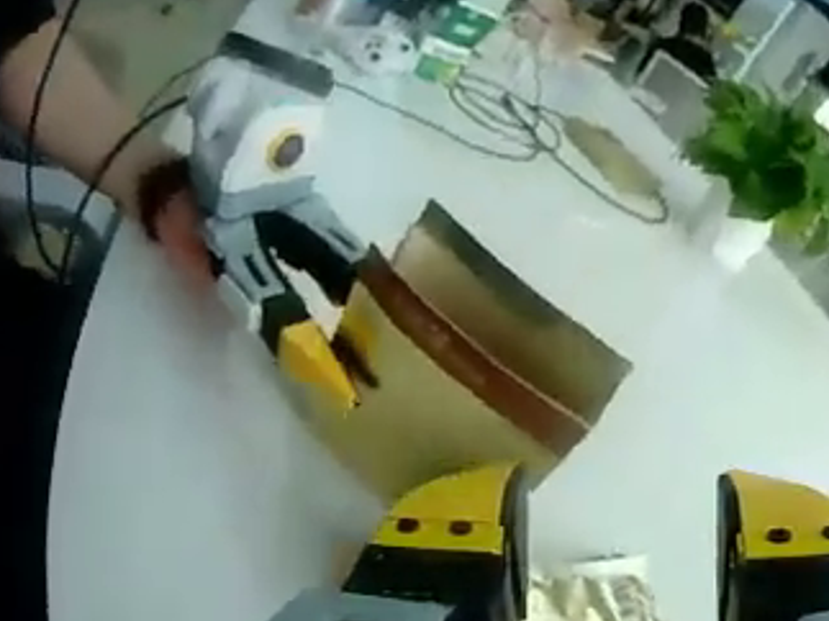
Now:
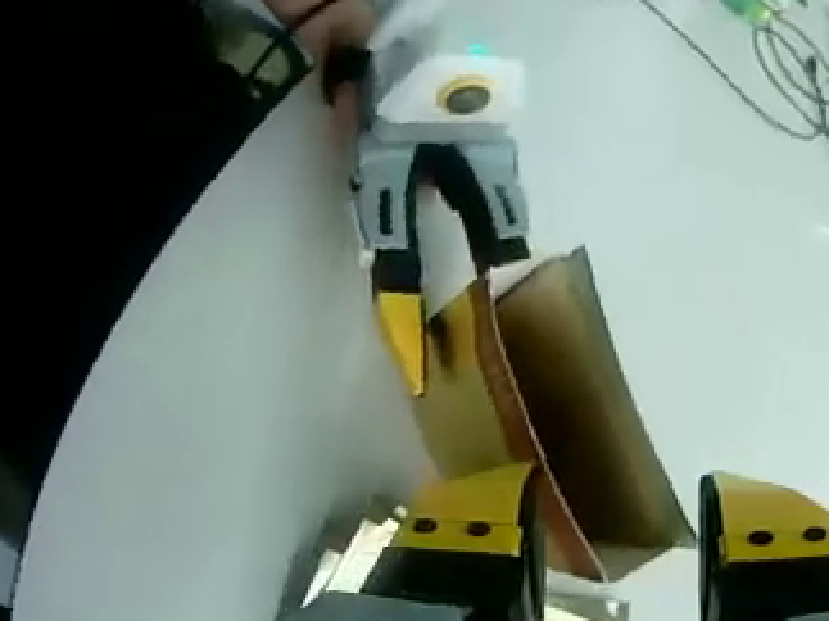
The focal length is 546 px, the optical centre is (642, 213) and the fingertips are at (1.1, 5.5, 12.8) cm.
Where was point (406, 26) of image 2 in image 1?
[221, 114]
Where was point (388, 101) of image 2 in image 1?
[228, 173]
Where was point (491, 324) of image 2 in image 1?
[407, 290]
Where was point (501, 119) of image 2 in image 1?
[311, 170]
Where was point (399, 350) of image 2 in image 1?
[320, 372]
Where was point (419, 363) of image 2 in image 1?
[343, 375]
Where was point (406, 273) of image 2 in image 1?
[294, 310]
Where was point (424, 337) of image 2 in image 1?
[335, 354]
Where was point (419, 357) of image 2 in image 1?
[341, 371]
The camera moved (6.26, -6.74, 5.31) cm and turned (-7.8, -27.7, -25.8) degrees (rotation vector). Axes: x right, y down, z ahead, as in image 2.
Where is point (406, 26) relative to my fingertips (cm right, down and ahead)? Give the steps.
Same point in image 1: (221, 114)
Lens distortion: too large to triangulate
Depth ≈ 23.3 cm
Right of the camera ≈ -11.3 cm
Down from the camera ≈ -9.0 cm
From the fingertips = (right, down, depth) - fingertips = (-11.3, -9.0, 23.3) - (1.1, 5.5, 12.8) = (-12.4, -14.5, 10.5) cm
If I closed now, would that point be between the fingertips? no
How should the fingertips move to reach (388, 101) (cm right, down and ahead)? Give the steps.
Same point in image 1: (228, 173)
Lens distortion: too large to triangulate
Depth ≈ 23.2 cm
Right of the camera ≈ -11.9 cm
Down from the camera ≈ -5.3 cm
From the fingertips = (right, down, depth) - fingertips = (-11.9, -5.3, 23.2) - (1.1, 5.5, 12.8) = (-13.0, -10.8, 10.4) cm
If I closed now, would that point be between the fingertips? no
